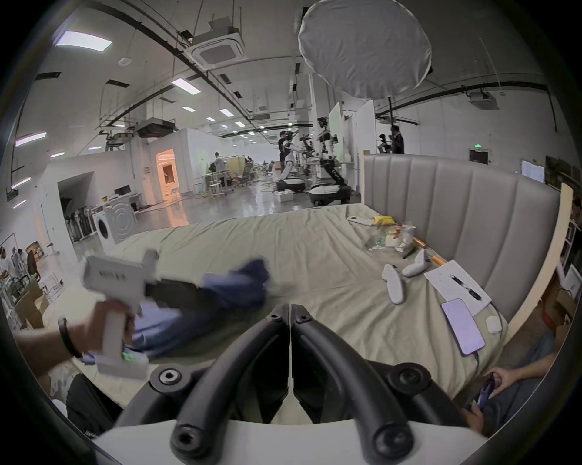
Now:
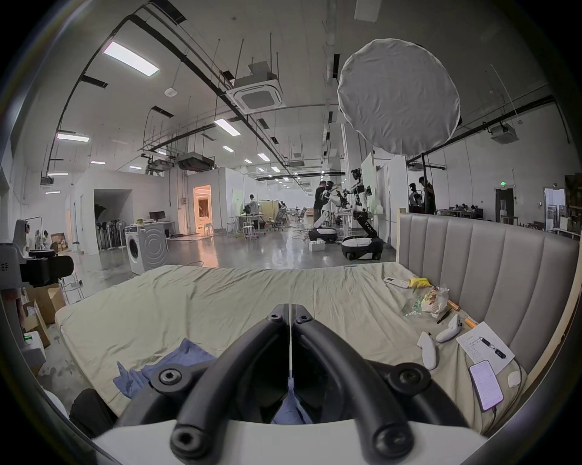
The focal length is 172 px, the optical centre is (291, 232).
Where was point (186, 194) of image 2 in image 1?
[149, 162]
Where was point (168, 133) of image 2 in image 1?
[124, 104]
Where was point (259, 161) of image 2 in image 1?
[223, 117]
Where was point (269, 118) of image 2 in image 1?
[232, 73]
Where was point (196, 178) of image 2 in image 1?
[157, 144]
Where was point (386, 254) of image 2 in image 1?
[355, 200]
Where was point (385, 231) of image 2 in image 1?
[353, 179]
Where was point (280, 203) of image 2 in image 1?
[246, 158]
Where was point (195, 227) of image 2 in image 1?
[161, 194]
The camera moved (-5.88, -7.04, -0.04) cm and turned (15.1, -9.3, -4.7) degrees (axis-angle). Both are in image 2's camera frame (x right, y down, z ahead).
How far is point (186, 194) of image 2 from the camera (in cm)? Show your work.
In image 1: (149, 162)
Lens distortion: too large to triangulate
Estimated depth ≈ 714.9 cm
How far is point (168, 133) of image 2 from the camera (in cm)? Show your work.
In image 1: (124, 104)
Lens distortion: too large to triangulate
Estimated depth ≈ 570.1 cm
